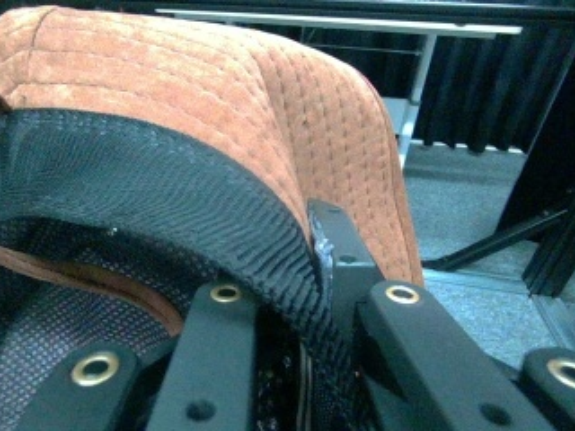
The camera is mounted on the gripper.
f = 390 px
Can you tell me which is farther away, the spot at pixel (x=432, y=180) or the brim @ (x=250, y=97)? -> the spot at pixel (x=432, y=180)
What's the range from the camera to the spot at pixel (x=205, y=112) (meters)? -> roughly 0.103 meters
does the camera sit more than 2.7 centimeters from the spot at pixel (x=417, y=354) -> yes
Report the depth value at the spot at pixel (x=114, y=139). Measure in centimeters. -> roughly 8.5 centimeters
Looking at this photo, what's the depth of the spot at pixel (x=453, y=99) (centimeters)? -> roughly 200.1 centimeters
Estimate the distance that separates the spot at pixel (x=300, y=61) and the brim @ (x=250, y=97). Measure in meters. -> roughly 0.051 meters
